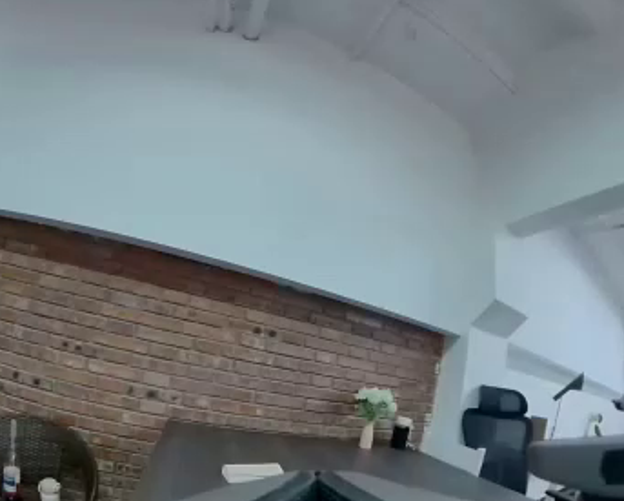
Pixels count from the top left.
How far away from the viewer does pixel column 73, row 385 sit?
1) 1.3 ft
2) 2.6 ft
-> 2) 2.6 ft
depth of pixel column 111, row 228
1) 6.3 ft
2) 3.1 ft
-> 2) 3.1 ft
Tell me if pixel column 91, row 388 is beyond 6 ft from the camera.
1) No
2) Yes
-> 1) No
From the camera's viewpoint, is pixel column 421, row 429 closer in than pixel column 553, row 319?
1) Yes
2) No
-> 1) Yes
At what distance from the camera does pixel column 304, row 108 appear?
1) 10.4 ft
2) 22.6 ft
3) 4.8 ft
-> 3) 4.8 ft
